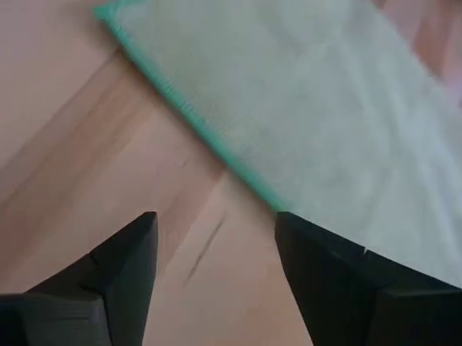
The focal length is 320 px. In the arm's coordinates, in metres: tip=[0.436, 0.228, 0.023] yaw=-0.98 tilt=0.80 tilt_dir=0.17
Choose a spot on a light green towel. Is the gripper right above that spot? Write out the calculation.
Light green towel: at (295, 81)
Spot straight below the gripper: (190, 238)
Gap right in the picture ≈ 0.069 m
Gap up in the picture ≈ 0.102 m
Picture right, in the arm's axes = (cos(yaw), sin(yaw)) = (cos(-0.98), sin(-0.98)) = (0.557, -0.830)
Picture up, in the arm's axes = (-sin(yaw), cos(yaw)) = (0.830, 0.557)
Move = gap right * picture right + gap up * picture up = 0.069 * (0.557, -0.830) + 0.102 * (0.830, 0.557) = (0.123, 0.000) m
Goal = tip + move = (0.436, 0.228) + (0.123, 0.000) = (0.559, 0.228) m
Length of the move = sqrt(0.123^2 + 0.000^2) = 0.123 m
Lined up (within 0.02 m)? 0.123 >= 0.02, so no
